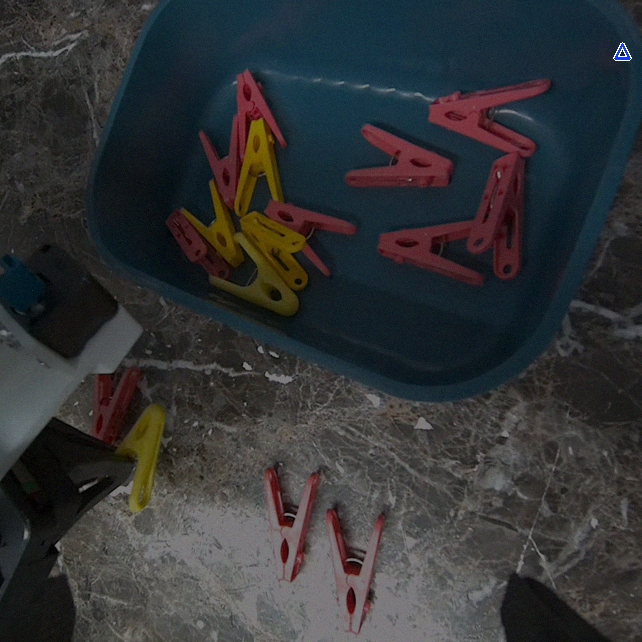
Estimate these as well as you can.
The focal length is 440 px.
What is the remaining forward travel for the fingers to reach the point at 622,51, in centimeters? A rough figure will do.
About 12 centimetres.
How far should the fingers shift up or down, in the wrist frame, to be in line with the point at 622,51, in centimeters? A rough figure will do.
11 centimetres up.
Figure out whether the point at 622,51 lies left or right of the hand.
Right.
